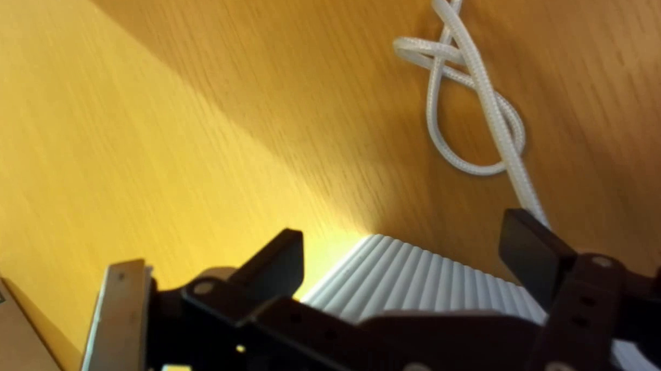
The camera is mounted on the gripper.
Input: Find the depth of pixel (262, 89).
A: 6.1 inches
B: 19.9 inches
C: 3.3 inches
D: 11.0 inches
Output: D
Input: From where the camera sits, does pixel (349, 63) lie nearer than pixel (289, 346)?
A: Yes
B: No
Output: B
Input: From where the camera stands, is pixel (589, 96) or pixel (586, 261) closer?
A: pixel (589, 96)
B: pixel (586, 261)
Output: B
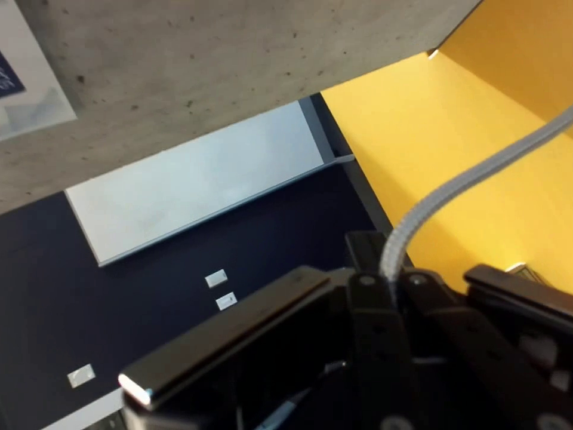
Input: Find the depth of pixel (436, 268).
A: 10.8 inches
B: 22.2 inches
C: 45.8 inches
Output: C
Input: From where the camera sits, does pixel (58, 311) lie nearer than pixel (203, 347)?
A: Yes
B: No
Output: B
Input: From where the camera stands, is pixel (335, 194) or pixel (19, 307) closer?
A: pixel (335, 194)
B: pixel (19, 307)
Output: B
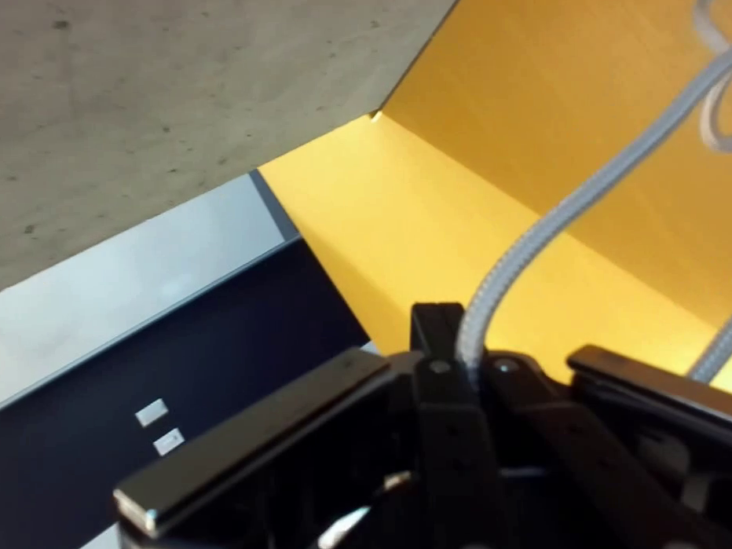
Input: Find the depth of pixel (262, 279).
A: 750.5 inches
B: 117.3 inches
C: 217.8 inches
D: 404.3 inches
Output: B
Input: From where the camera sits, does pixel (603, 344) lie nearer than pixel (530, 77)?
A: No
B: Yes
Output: A
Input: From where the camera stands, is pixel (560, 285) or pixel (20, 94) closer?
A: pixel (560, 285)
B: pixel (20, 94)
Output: B
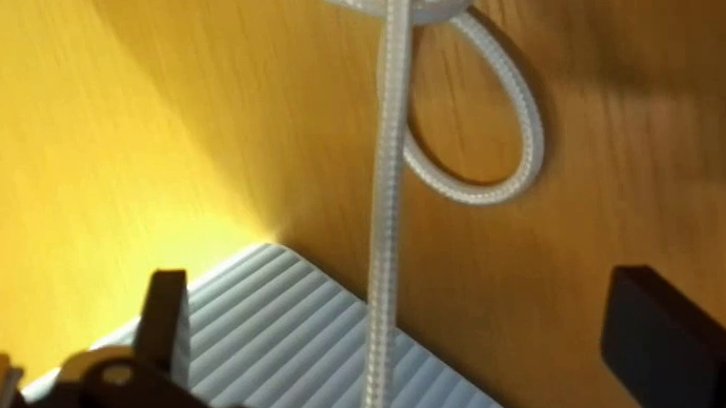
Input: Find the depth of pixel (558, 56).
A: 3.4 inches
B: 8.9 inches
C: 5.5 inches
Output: B
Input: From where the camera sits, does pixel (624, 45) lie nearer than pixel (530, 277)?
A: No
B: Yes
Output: B
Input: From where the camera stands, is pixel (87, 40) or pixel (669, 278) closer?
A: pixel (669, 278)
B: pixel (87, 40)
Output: A
